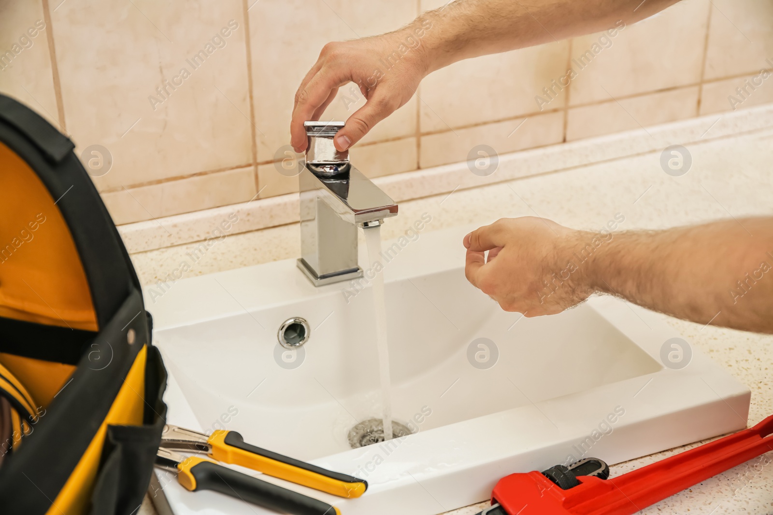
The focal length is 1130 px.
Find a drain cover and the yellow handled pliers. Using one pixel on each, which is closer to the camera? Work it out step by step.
Drain cover: pixel (373, 432), depth ≈ 115.1 cm
Yellow handled pliers: pixel (261, 459), depth ≈ 91.0 cm
Compare the depths: 91.0 < 115.1
Closer: yellow handled pliers
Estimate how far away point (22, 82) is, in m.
1.13
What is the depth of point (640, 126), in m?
1.49
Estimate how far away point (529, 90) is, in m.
1.40
